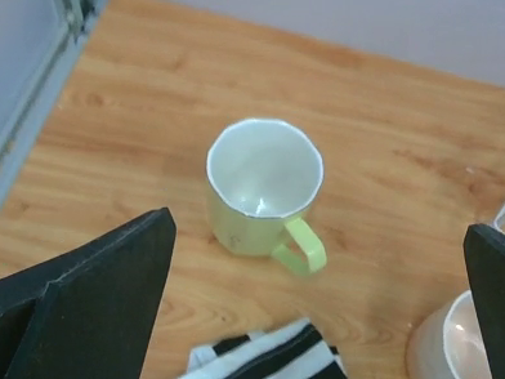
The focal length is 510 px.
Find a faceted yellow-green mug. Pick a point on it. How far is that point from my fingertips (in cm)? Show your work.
Where the fingertips would meet: pixel (317, 227), depth ≈ 14.9 cm
Faceted yellow-green mug: pixel (264, 190), depth ≈ 44.6 cm
Ahead = object depth - fingertip depth = 44.6 - 14.9 = 29.7 cm
Right of the fingertips ≈ -4.8 cm
Down from the fingertips ≈ 0.4 cm
Total distance = √(ahead² + right² + down²) = √(29.7² + (-4.8)² + 0.4²) = 30.1 cm
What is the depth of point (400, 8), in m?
0.537
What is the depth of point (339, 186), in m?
0.493
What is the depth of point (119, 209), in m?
0.438
